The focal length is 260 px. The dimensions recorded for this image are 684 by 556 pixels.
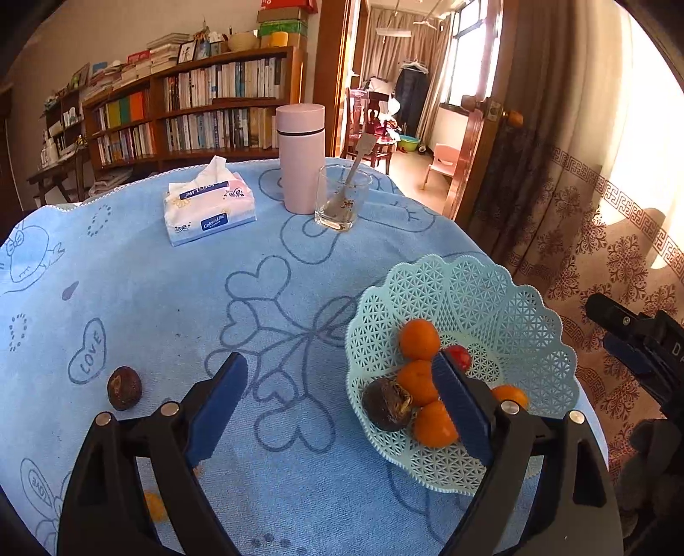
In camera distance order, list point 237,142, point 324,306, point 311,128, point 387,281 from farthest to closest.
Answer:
point 237,142
point 311,128
point 324,306
point 387,281

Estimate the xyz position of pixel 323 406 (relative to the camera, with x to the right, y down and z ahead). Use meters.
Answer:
(-0.013, 0.098, 0.192)

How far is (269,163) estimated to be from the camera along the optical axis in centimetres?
45.1

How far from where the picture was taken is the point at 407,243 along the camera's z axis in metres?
0.347

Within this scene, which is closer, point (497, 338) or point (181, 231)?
point (497, 338)

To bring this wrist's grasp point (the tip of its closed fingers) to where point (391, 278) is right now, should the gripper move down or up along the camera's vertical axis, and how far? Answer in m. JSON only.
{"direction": "up", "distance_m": 0.038}

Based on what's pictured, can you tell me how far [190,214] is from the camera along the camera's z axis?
291 millimetres

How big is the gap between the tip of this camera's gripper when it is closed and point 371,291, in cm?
9.1

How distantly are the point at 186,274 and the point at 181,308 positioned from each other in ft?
0.162

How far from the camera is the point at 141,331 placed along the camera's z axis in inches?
8.21

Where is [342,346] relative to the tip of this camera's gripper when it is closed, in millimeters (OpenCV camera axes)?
(3, 23, 104)

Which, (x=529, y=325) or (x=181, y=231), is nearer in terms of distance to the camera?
(x=529, y=325)

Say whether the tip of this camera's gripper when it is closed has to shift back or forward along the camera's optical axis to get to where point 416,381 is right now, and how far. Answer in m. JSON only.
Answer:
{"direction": "forward", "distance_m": 0.052}

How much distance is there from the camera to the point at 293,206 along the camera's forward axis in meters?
0.378

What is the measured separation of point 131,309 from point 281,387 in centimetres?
19.1

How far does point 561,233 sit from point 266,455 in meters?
0.957

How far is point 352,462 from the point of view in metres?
0.161

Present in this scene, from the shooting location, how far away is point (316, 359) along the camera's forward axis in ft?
0.723

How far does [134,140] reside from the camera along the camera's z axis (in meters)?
1.109

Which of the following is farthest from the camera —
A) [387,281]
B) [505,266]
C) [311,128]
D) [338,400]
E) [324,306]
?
[505,266]

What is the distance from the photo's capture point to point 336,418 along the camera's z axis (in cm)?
18.6

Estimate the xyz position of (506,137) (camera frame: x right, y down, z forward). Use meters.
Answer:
(0.629, -0.543, 0.734)

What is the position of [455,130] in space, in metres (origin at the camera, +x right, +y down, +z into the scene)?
(1.613, -2.110, 2.959)

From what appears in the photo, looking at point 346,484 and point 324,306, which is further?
point 324,306

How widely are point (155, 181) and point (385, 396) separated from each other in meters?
0.500

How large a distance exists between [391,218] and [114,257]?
418 millimetres

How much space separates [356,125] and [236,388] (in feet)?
9.957
